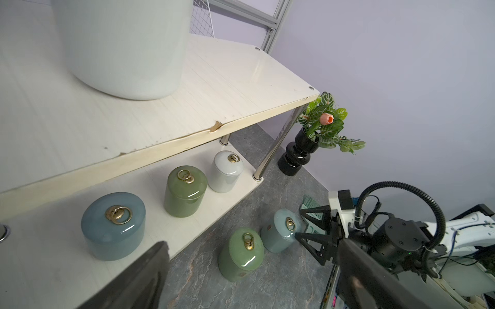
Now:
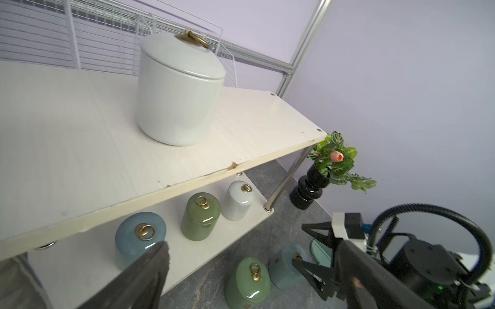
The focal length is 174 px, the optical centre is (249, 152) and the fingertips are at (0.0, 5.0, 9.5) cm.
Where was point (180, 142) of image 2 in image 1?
[140, 94]
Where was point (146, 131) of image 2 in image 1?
[84, 79]
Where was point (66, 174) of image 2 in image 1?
out of view
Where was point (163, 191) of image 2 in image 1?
[115, 161]
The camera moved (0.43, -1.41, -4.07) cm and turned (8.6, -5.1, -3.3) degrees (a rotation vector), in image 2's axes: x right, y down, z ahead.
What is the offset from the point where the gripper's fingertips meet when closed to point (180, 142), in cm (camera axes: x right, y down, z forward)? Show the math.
Match in image 1: (140, 94)
Lens distortion: small, but non-square pixels can throw off triangulation
Depth ≈ 17.4 cm
Right of the camera = (x − centre x) × depth ÷ focal length = (180 − 249) × 17.4 ÷ 174 = -6.9 cm
Down from the camera = (y − centre y) × depth ÷ focal length = (142 − 152) × 17.4 ÷ 174 = -1.0 cm
Offset = (right, down, depth) − fingertips = (-6.9, -1.0, 17.4) − (0.0, 5.0, 9.5) = (-6.9, -6.0, 7.9) cm
Would the fingertips close on that exact spot? no
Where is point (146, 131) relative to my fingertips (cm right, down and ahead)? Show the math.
Match in image 1: (84, 79)
Lens distortion: small
Corrected for the turn = (84, 79) rotated by (-8.6, 5.1, 3.3) degrees = (121, 104)
Parallax in y = 104 − 131 = -27 px
Pixels from centre = 104 − 152 = -48 px
Depth = (focal length × move down − pixels from centre × move ahead) ÷ parallax = (174 × (-1.41) − (-48) × (-4.07)) ÷ (-27) = (-245.34 − 195.36) ÷ (-27) = -440.7 ÷ (-27) = 16.3 cm
Right of the camera = (x − centre x) × depth ÷ focal length = (146 − 249) × 16.3 ÷ 174 = -9.6 cm
Down from the camera = (y − centre y) × depth ÷ focal length = (131 − 152) × 16.3 ÷ 174 = -2.0 cm
Offset = (right, down, depth) − fingertips = (-9.6, -2.0, 16.3) − (0.0, 5.0, 9.5) = (-9.6, -7.0, 6.8) cm
Would the fingertips close on that exact spot? no
